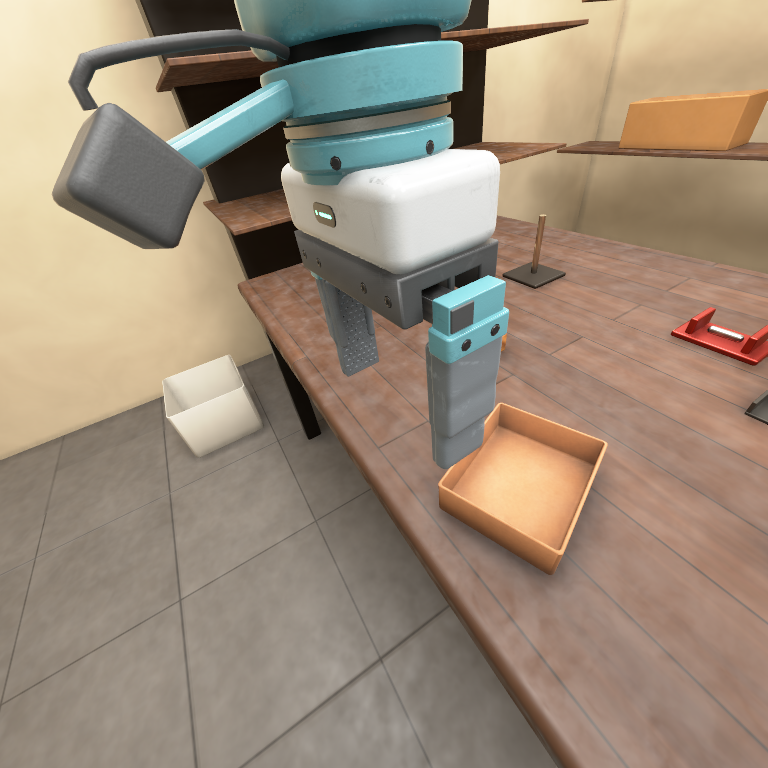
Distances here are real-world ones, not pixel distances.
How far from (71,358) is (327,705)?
1.933 metres

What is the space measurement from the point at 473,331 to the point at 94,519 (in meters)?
1.926

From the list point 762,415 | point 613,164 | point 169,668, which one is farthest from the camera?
point 613,164

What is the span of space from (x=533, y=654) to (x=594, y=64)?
355.8 centimetres

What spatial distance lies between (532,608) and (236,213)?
4.777 ft

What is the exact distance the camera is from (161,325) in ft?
6.170

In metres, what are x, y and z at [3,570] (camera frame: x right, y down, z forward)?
(-1.470, 0.720, 1.328)

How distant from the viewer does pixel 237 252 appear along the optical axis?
1644mm

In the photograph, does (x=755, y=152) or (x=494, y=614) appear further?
(x=755, y=152)

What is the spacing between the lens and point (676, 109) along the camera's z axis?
1803 mm

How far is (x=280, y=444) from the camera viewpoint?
1.656m

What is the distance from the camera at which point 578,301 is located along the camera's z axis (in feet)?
2.730

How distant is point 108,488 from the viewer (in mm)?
1577

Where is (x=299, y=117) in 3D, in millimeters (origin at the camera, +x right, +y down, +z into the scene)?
(-27, -85, 110)

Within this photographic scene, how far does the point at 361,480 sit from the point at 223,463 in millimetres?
678

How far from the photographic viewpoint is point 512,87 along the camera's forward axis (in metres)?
2.216

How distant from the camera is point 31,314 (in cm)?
158.5

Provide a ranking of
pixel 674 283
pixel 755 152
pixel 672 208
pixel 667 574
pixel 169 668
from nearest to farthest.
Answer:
pixel 667 574, pixel 674 283, pixel 169 668, pixel 755 152, pixel 672 208

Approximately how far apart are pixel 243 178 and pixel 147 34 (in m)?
0.590

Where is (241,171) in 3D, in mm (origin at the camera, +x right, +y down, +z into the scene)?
(-609, -908, 1469)

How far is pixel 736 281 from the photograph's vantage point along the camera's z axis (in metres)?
0.814

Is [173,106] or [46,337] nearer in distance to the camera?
[173,106]

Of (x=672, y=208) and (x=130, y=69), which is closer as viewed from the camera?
(x=130, y=69)
